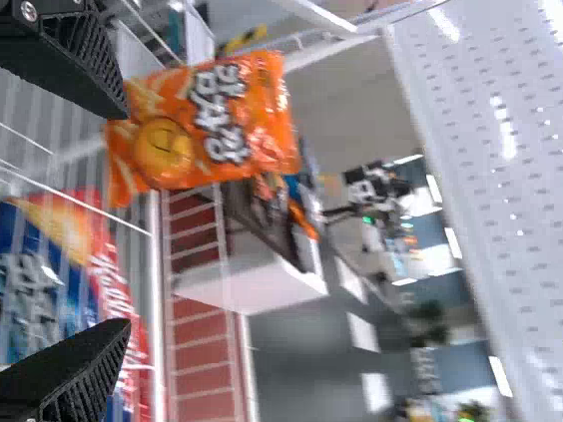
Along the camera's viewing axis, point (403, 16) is 18.6 in out.
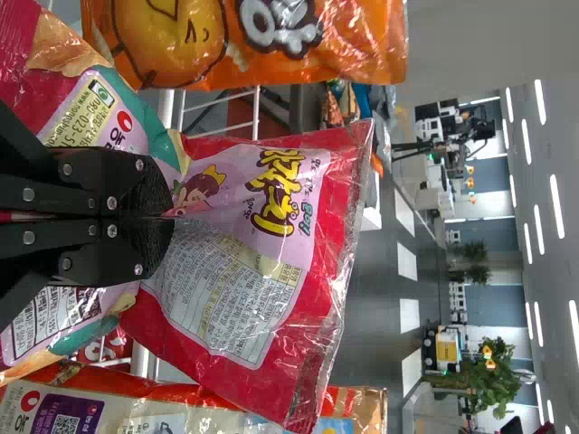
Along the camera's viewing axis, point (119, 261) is 5.2 in out.
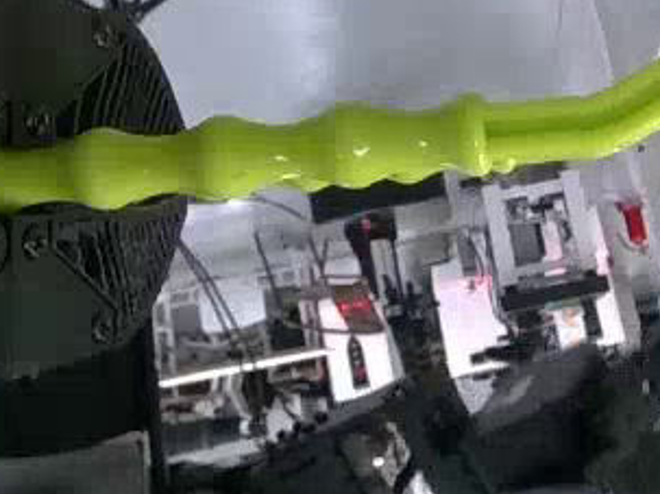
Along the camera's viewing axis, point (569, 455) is 11.9 in out.
